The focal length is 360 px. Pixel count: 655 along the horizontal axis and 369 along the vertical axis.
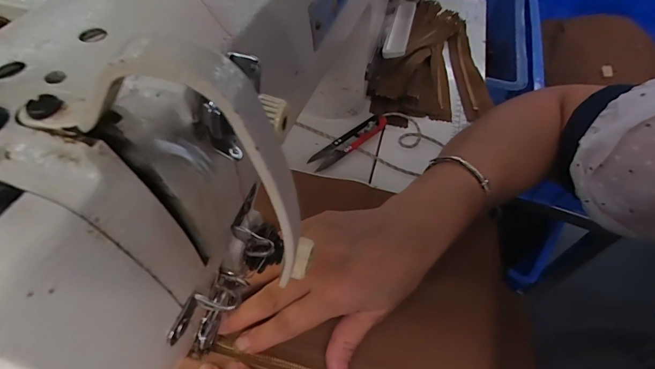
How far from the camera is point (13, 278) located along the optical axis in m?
0.072

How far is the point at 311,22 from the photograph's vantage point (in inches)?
7.08

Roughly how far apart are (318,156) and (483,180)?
6.31 inches

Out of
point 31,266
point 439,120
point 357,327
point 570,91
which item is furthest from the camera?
point 439,120

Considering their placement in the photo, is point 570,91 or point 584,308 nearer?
point 570,91

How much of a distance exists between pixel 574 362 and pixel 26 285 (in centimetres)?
49.6

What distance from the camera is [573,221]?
68.5 centimetres

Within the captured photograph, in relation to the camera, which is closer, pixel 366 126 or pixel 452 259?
pixel 452 259

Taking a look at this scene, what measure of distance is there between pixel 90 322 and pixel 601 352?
512 millimetres

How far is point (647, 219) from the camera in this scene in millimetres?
281

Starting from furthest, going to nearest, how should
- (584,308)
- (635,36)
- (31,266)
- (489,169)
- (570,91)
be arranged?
(584,308) → (635,36) → (570,91) → (489,169) → (31,266)

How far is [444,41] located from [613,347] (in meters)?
0.428

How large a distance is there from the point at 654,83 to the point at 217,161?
337 mm

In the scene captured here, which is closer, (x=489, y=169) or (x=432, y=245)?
(x=432, y=245)

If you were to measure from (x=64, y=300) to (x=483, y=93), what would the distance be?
0.482 m

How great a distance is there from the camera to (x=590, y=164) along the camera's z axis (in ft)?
0.958

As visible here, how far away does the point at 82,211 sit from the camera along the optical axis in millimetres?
83

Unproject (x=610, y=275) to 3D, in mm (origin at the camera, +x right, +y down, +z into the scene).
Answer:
(619, 199, 792)

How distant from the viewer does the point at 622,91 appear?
0.986 ft

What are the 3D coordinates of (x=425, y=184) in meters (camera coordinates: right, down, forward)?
(0.078, 0.000, 0.289)

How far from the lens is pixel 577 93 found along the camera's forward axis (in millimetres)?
334

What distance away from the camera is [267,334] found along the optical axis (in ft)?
0.819

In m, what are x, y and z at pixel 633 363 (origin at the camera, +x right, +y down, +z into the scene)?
(0.328, 0.192, 0.389)
